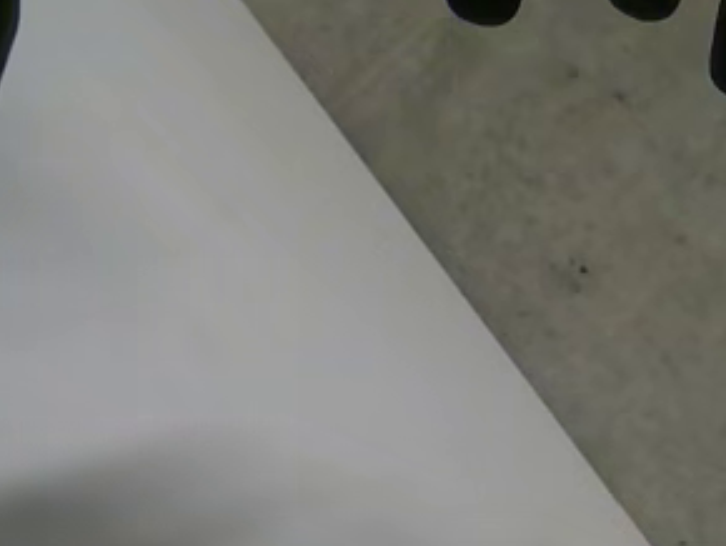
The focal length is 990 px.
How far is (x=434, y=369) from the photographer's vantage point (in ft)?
1.776

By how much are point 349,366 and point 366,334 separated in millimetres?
47

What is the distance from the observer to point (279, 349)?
1.357 feet

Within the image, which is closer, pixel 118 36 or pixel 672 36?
pixel 118 36

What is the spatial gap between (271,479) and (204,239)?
0.419ft

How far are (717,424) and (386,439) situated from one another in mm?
296

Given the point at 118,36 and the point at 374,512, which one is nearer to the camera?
the point at 374,512

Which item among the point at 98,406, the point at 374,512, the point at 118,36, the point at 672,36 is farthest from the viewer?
the point at 672,36

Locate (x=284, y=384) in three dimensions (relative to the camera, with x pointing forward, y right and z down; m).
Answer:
(0.396, -0.031, 0.045)

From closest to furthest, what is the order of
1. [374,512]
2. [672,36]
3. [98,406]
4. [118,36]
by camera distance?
[98,406] < [374,512] < [118,36] < [672,36]

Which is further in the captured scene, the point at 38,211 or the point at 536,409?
the point at 536,409

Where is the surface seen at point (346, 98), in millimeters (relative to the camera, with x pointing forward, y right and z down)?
(742, -10, -126)

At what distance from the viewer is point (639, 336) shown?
648 mm

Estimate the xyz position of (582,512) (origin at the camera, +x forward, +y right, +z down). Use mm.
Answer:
(574, 132, 143)

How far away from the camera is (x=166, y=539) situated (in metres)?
0.281

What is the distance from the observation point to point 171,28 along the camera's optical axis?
1.942 ft

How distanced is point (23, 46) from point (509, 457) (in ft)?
1.031

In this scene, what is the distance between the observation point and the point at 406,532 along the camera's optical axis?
38.7cm

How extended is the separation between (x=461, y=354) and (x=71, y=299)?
317mm

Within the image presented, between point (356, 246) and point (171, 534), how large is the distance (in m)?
0.318

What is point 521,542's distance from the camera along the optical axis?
469 millimetres

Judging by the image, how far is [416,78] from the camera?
2.360 ft

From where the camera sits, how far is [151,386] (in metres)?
0.327
